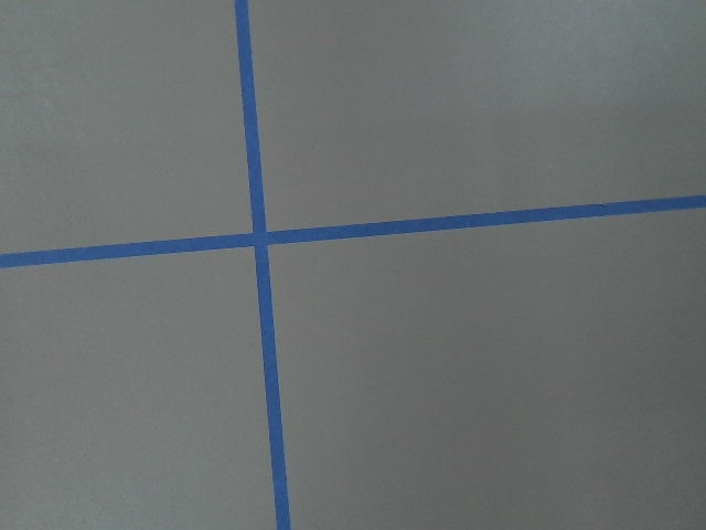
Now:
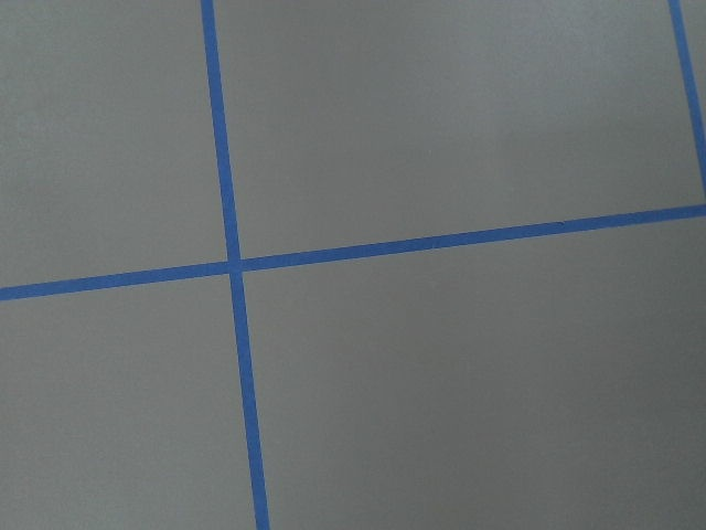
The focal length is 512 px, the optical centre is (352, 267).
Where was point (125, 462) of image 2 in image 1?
[141, 438]
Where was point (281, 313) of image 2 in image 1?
[308, 289]
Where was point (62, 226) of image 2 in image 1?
[80, 191]
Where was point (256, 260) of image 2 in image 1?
[283, 232]
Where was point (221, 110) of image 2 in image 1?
[250, 74]
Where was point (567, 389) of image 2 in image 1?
[602, 379]
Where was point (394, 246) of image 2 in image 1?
[427, 224]
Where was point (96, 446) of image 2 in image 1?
[112, 421]
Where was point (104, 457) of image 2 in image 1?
[119, 432]
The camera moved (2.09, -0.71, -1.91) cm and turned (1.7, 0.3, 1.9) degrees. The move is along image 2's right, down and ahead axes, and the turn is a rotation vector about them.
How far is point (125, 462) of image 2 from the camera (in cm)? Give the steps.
Match in image 1: (141, 438)
Lens distortion: small
With the camera's turn undone = (141, 438) rotated by (-1.7, -0.3, -1.9) degrees = (142, 463)
Parallax in x = 142 - 125 = 17 px
Pixels from centre = 142 - 352 = -210 px
Depth = (focal length × move right - pixels from centre × move ahead) / parallax = (512 × 2.09 - (-210) × (-1.91)) / 17 = (1070.08 - 401.1) / 17 = 668.98 / 17 = 39.4 cm
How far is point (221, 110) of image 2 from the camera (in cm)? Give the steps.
Match in image 1: (250, 74)
Lens distortion: small
With the camera's turn undone = (250, 74) rotated by (-1.7, -0.3, -1.9) degrees = (242, 94)
Parallax in x = 242 - 221 = 21 px
Pixels from centre = 242 - 352 = -110 px
Depth = (focal length × move right - pixels from centre × move ahead) / parallax = (512 × 2.09 - (-110) × (-1.91)) / 21 = (1070.08 - 210.1) / 21 = 859.98 / 21 = 41.0 cm
